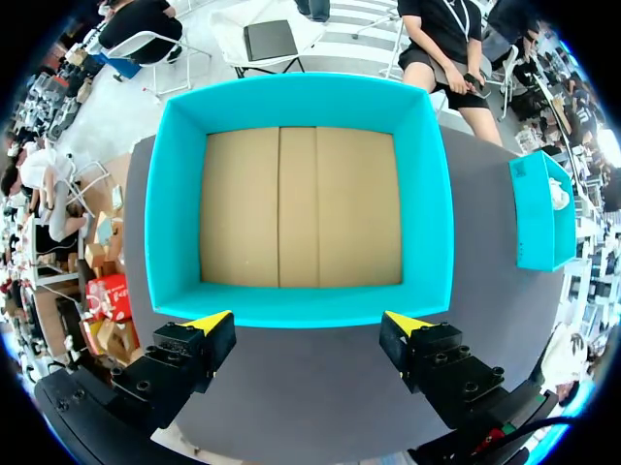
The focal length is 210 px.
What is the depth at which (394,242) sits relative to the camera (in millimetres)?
334

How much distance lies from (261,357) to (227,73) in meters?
1.740

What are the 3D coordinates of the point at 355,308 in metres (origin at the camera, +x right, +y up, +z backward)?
(0.056, -0.085, -0.231)

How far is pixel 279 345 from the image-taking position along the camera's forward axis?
13.21 inches

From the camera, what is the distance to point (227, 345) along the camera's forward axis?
0.307ft

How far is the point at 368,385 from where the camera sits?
33.8 cm

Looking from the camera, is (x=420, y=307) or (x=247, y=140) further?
(x=247, y=140)

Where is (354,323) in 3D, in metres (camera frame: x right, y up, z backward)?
(0.048, -0.090, -0.198)

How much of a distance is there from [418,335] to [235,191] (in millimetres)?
334

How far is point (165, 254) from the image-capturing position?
0.231 m

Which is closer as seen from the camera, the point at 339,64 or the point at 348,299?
the point at 348,299

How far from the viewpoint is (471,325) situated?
34.1 centimetres

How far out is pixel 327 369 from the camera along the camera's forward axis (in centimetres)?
33.7

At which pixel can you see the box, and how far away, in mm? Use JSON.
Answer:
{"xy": [302, 97], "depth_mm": 244}

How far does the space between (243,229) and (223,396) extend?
0.389 metres

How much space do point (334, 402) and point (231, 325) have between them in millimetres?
403

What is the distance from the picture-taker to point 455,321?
34.1cm

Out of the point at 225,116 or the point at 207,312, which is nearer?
the point at 207,312
